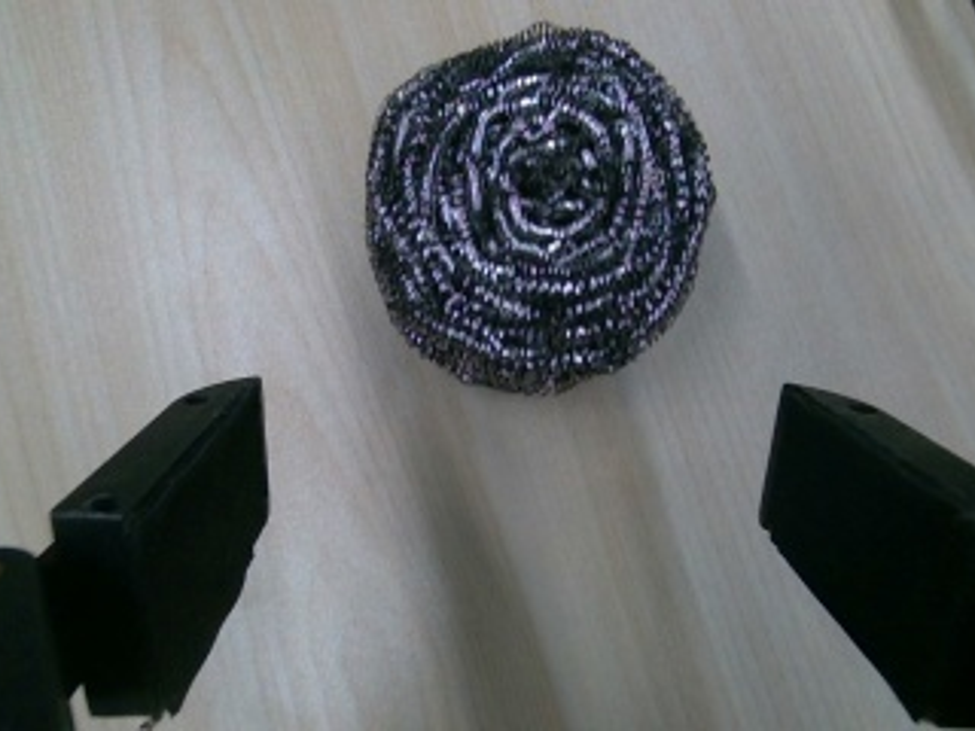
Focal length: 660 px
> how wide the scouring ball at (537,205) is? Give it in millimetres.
56 millimetres
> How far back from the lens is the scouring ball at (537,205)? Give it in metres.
0.101 metres
